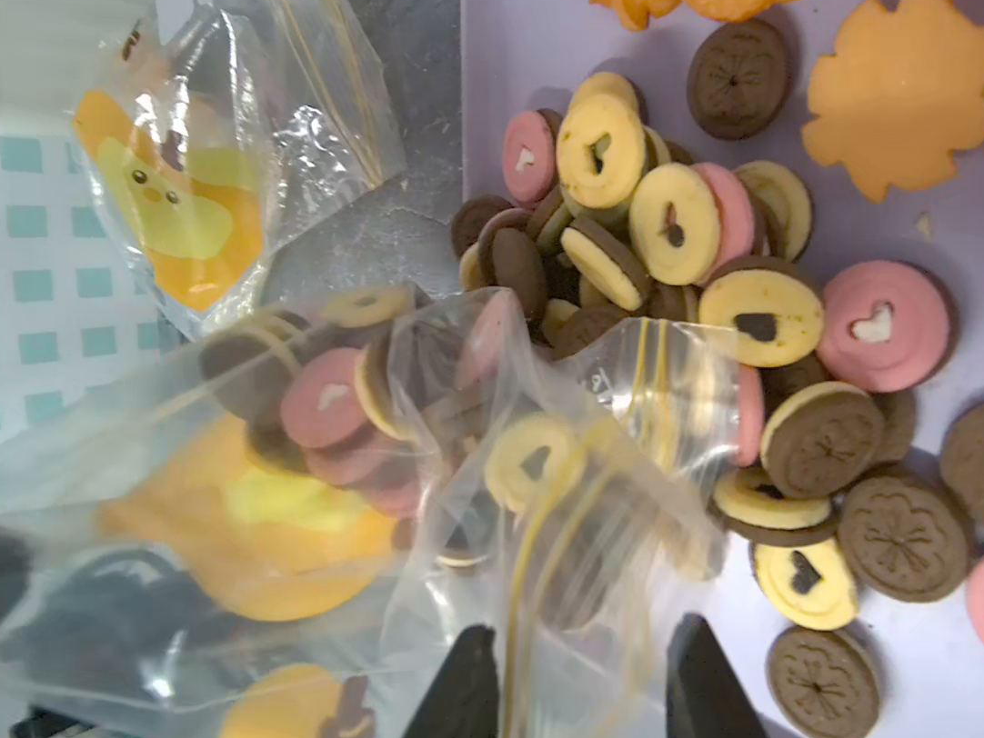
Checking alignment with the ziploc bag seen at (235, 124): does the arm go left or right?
The answer is left.

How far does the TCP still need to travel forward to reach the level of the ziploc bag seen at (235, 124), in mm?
Roughly 284 mm.

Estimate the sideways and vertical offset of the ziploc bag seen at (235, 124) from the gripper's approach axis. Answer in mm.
Go 190 mm left and 29 mm up.

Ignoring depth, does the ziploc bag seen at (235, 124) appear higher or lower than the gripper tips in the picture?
In the picture, the ziploc bag seen at (235, 124) appears higher than the gripper tips.

